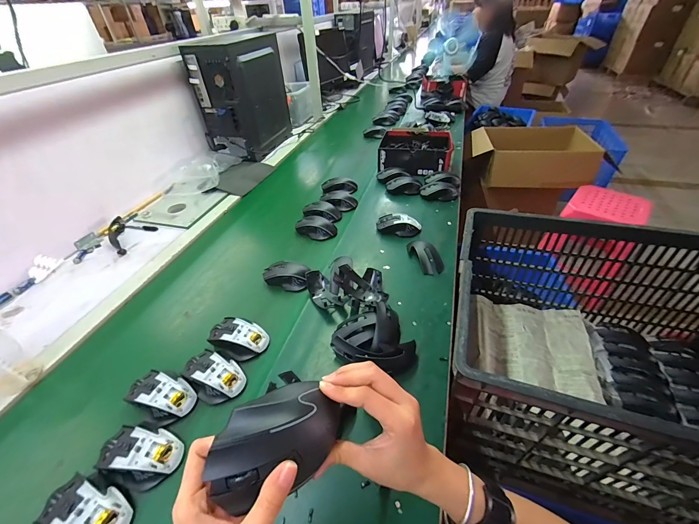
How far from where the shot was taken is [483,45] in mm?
2194

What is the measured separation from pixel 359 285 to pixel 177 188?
0.811 meters

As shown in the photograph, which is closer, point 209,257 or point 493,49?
point 209,257

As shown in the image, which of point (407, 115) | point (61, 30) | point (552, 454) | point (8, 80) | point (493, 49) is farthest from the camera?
point (493, 49)

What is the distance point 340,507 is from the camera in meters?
0.385

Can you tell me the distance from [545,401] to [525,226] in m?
0.468

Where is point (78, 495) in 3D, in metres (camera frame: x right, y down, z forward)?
(-0.346, 0.298, 0.389)

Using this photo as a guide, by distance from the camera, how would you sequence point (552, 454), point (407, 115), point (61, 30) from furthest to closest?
point (407, 115), point (61, 30), point (552, 454)

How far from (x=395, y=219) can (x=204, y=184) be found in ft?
2.180

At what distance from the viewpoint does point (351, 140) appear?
1455mm

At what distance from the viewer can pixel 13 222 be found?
27.93 inches

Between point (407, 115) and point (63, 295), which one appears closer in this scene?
point (63, 295)

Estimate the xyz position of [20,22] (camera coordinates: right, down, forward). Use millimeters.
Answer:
(-886, -644, 822)

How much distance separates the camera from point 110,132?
872 mm

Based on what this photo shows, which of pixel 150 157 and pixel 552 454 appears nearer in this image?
pixel 552 454

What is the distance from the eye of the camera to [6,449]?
0.478 metres

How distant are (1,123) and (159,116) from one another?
0.437 meters

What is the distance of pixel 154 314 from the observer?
2.216ft

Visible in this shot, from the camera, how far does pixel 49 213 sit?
30.33 inches

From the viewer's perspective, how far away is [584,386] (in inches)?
28.12

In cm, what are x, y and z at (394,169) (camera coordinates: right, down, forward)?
(15.2, -31.3, 103.6)

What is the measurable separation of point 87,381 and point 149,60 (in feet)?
3.071

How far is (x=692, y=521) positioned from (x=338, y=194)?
1.009 metres
